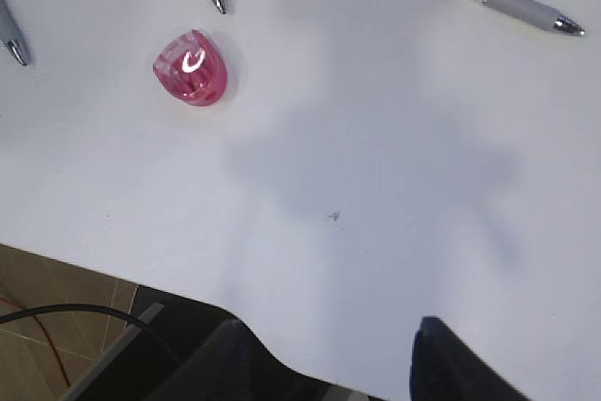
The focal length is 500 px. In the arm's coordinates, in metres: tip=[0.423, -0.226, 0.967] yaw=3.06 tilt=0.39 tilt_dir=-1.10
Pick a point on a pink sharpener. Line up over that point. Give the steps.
Pink sharpener: pixel (192, 67)
Spot straight below the gripper: (383, 240)
Gap right in the picture: about -0.112 m
Gap up in the picture: about 0.100 m
Picture right, in the arm's axes = (cos(yaw), sin(yaw)) = (cos(3.06), sin(3.06)) = (-0.997, 0.082)
Picture up, in the arm's axes = (-sin(yaw), cos(yaw)) = (-0.082, -0.997)
Move = gap right * picture right + gap up * picture up = -0.112 * (-0.997, 0.082) + 0.100 * (-0.082, -0.997) = (0.103, -0.109) m
New position = tip + move = (0.423, -0.226) + (0.103, -0.109) = (0.526, -0.335) m
Distance to move = sqrt(0.103^2 + (-0.109)^2) = 0.150 m
Lined up to begin with (within 0.02 m)? 0.150 >= 0.02, so no
